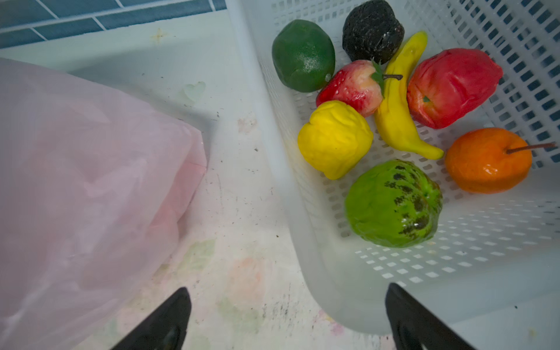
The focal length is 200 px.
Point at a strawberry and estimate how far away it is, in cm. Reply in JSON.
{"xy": [352, 86], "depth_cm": 20.3}
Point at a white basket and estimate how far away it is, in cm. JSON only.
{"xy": [303, 242], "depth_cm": 11.9}
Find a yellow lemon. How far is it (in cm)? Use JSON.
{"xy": [335, 137], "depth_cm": 17.6}
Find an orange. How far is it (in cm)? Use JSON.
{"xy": [487, 161], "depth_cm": 17.8}
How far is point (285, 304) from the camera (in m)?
0.20
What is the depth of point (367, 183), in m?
0.17
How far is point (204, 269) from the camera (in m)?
0.22
